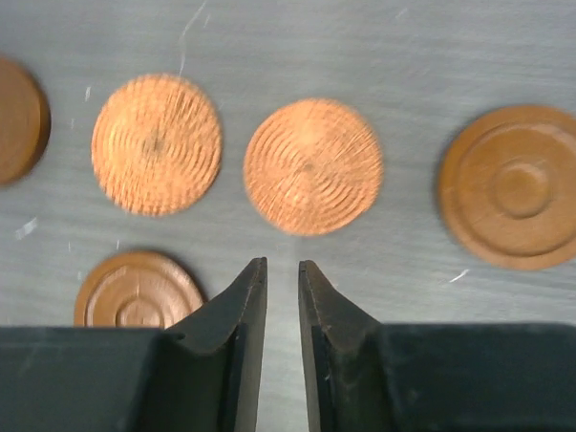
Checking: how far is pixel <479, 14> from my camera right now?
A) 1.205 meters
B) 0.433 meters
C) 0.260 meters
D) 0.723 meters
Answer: C)
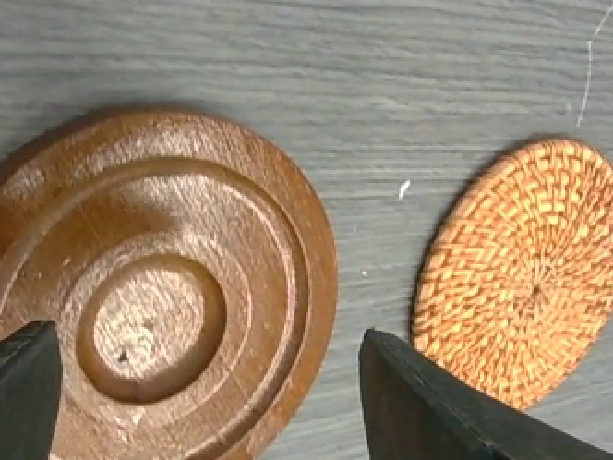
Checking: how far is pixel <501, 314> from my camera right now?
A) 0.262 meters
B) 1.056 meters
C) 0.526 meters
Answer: A)
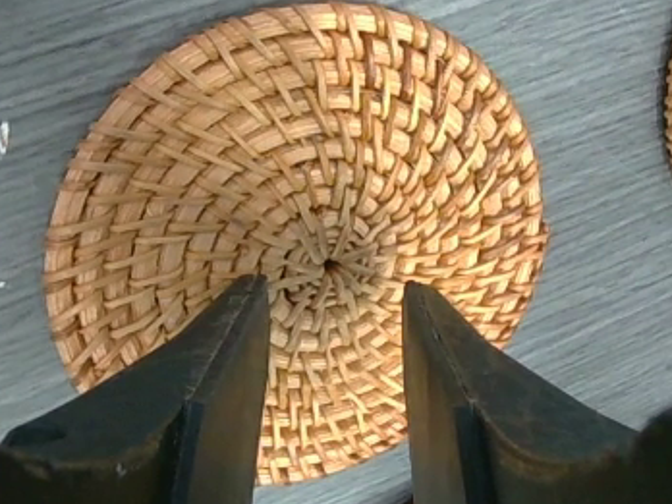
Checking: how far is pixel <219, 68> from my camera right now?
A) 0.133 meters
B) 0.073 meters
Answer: A)
